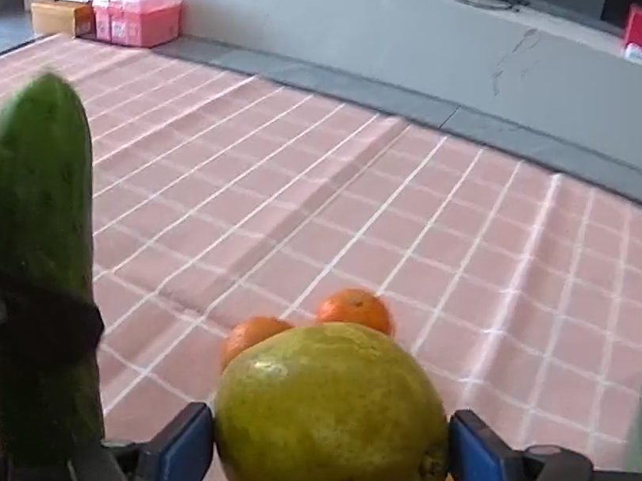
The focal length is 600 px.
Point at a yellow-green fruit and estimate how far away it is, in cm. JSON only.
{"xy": [331, 428], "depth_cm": 11.6}
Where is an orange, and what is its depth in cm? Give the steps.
Pixel: (344, 306)
Endpoints: (322, 302), (390, 314)
Span in the image = √((390 - 322)² + (314 - 302)²) = 69 px
Actual span ≈ 3.7 cm
Distance = focal length × actual span / span in the image = 600 × 3.7 / 69 = 32.2 cm
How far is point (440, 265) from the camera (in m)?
0.40
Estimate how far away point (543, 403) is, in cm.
31.3
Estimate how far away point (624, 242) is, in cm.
45.4
